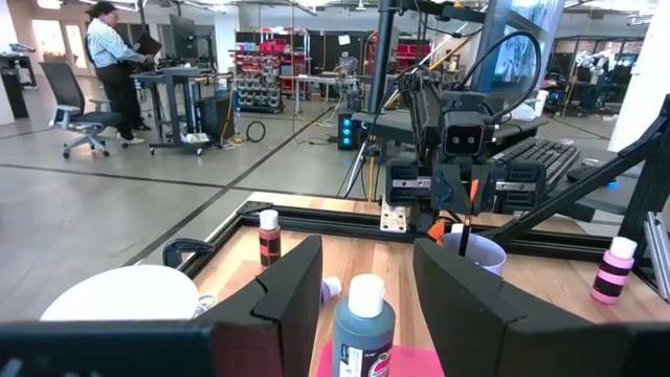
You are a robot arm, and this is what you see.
[request] How far apart are the jaw tips and the bottle at [363, 323] in metres? Round it.
[reply] 0.17
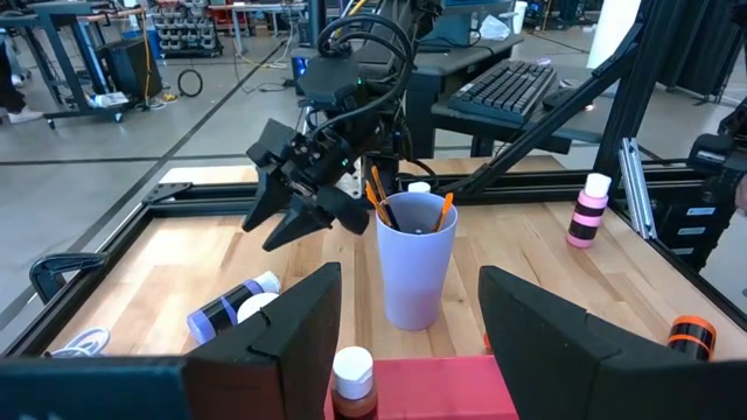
[request] How far apart are the jaw tips and the lilac cup in metres? Round it.
[reply] 0.23
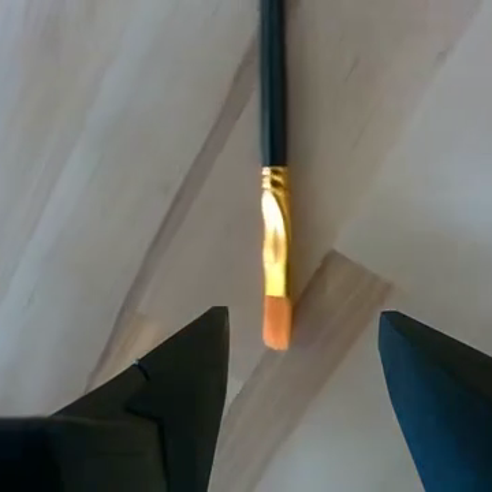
[request] How far apart are the jaw tips and the brush in metres? Round it.
[reply] 0.07
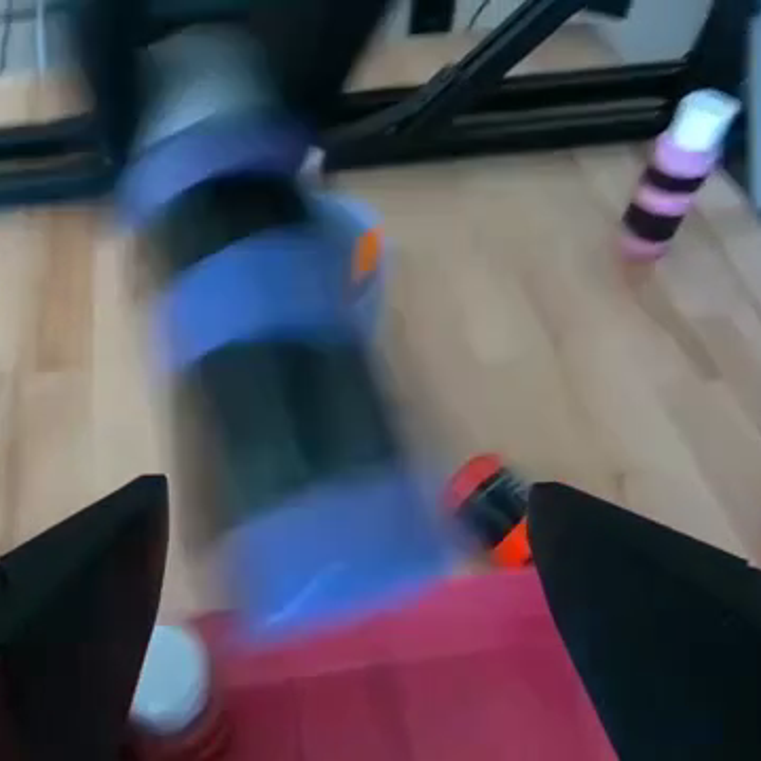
[request] How far apart are the jaw tips and the purple paint bottle in metres? Round it.
[reply] 0.38
